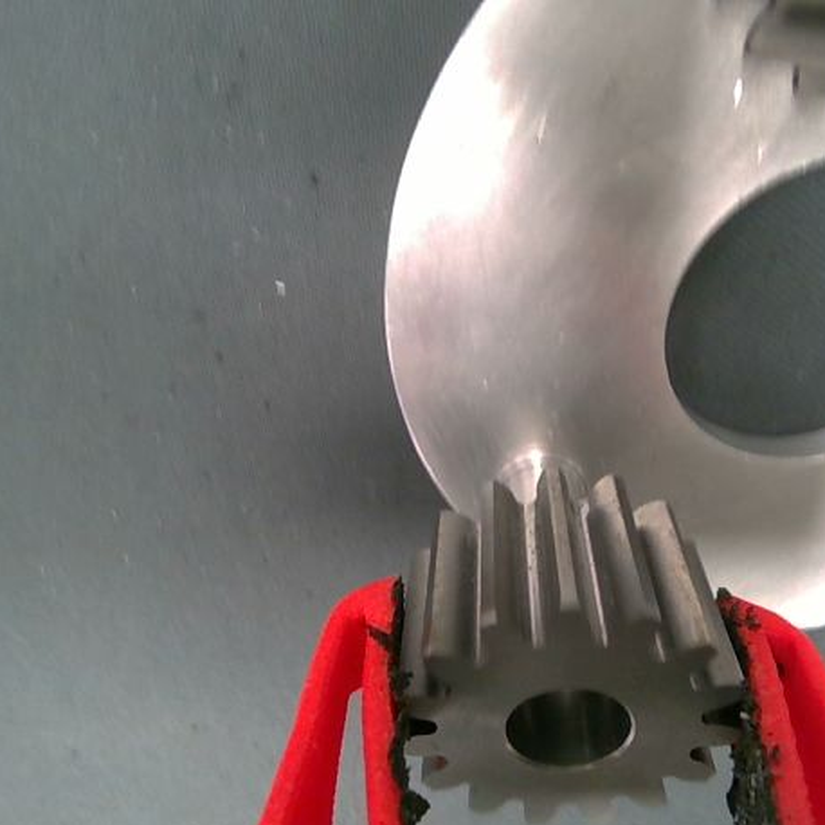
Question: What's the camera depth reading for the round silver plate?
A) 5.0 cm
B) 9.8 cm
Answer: B)

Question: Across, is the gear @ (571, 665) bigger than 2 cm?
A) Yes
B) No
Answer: A)

